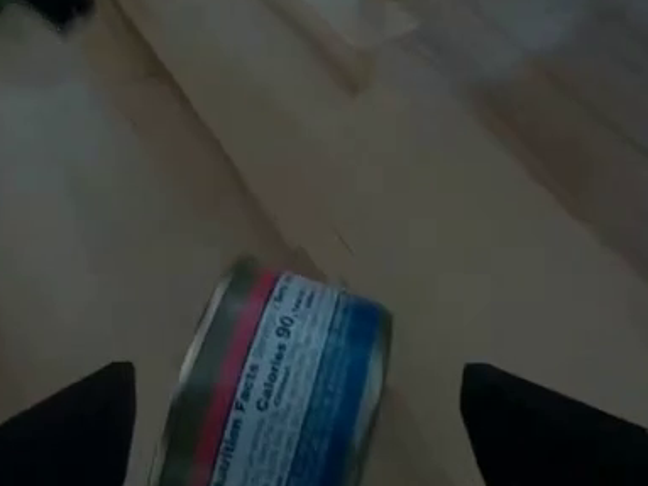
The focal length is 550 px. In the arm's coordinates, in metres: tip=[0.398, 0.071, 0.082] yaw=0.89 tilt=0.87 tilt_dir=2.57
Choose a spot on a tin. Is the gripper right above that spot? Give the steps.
Tin: pixel (268, 420)
Spot straight below the gripper: (305, 398)
Offset right in the picture ≈ -0.008 m
Offset up in the picture ≈ -0.005 m
Picture right, in the arm's axes = (cos(yaw), sin(yaw)) = (cos(0.89), sin(0.89)) = (0.629, 0.777)
Picture up, in the arm's axes = (-sin(yaw), cos(yaw)) = (-0.777, 0.629)
Move = offset right × picture right + offset up × picture up = -0.008 × (0.629, 0.777) + (-0.005) × (-0.777, 0.629) = (-0.001, -0.009) m
New position = tip + move = (0.398, 0.071) + (-0.001, -0.009) = (0.397, 0.062) m
Distance to move = √((-0.001)² + (-0.009)²) = 0.009 m
Lined up (within 0.02 m)? 0.009 < 0.02, so yes
